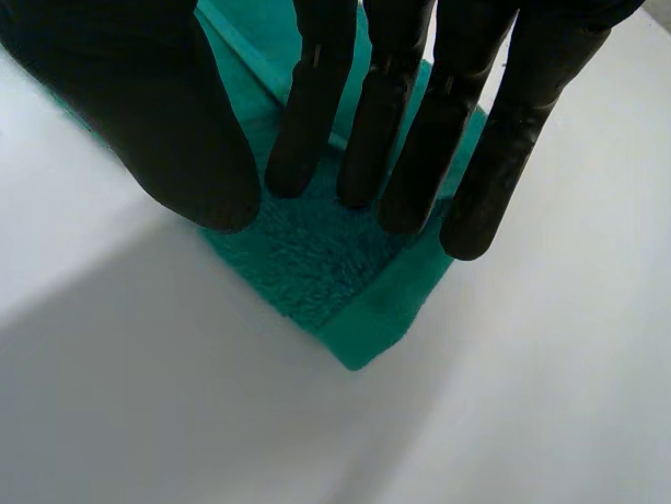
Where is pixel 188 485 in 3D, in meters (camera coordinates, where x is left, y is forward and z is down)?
(0.040, 0.118, 0.064)

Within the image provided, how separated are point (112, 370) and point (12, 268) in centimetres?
4.1

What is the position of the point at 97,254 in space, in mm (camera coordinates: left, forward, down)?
(73, 131, 1)

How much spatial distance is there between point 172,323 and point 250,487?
0.053m

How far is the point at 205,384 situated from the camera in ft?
0.422

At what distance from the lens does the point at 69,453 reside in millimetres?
112

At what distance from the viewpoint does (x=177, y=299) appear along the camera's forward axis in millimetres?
134

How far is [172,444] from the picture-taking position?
120 mm

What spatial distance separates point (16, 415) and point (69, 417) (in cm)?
1.2

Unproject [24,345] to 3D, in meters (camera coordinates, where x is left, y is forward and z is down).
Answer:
(0.085, 0.117, 0.026)

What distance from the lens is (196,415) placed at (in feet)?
0.410

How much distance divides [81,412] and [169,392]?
0.074ft

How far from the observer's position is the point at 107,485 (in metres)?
0.112

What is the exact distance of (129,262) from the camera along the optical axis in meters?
0.133

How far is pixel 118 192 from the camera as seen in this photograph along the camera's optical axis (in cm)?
14.0

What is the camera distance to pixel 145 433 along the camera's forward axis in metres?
0.119

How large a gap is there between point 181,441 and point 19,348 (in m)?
0.051

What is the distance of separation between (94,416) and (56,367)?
0.057 feet
